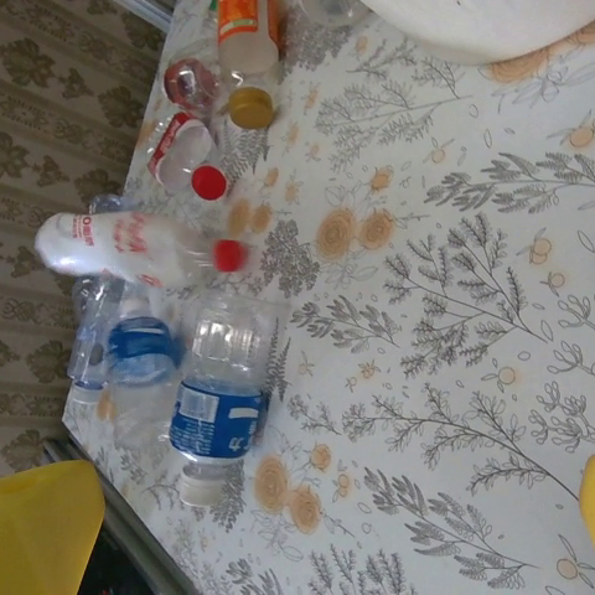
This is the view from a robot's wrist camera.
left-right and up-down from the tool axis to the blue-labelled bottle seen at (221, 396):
left: 8.2 centimetres, down: 14.0 centimetres
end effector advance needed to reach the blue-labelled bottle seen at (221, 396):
21.7 centimetres
